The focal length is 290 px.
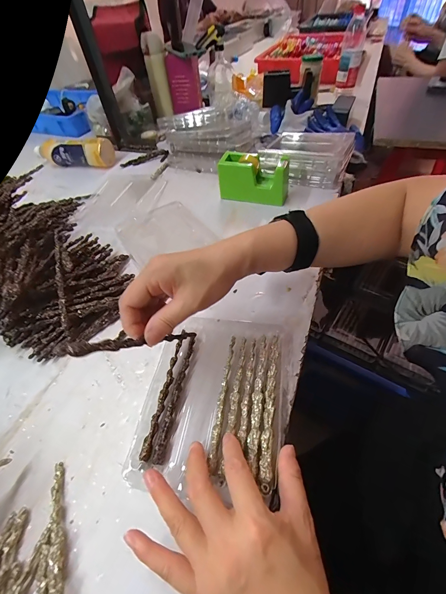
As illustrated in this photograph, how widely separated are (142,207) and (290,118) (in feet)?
1.464

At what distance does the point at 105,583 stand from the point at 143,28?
1.100 m

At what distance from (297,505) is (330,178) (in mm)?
549

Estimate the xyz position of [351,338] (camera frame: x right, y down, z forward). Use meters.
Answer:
(0.330, 0.107, 0.733)

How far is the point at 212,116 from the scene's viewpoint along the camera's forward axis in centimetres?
69.8

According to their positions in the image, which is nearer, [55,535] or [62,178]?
[55,535]

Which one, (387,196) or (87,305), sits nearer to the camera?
(387,196)

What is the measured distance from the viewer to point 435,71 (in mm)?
1059

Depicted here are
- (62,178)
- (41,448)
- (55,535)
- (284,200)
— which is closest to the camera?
(55,535)

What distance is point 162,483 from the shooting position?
24.1cm

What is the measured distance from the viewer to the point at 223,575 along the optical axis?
19.3 centimetres

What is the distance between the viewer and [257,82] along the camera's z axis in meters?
0.820

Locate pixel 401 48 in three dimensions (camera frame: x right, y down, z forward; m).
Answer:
(0.789, -1.102, 1.262)

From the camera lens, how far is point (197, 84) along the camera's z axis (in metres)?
0.820

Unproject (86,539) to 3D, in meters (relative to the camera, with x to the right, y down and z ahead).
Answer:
(-0.117, 0.209, 0.244)

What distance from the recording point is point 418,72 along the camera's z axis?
1.096 m

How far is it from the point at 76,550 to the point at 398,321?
0.372 meters

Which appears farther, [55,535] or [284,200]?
[284,200]

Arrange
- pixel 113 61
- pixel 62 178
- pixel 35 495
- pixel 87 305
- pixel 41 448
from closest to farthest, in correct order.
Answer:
pixel 35 495 → pixel 41 448 → pixel 87 305 → pixel 62 178 → pixel 113 61

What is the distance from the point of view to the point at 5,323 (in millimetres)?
369

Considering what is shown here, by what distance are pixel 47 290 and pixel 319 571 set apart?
40.7 centimetres

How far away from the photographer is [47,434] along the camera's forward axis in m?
0.306
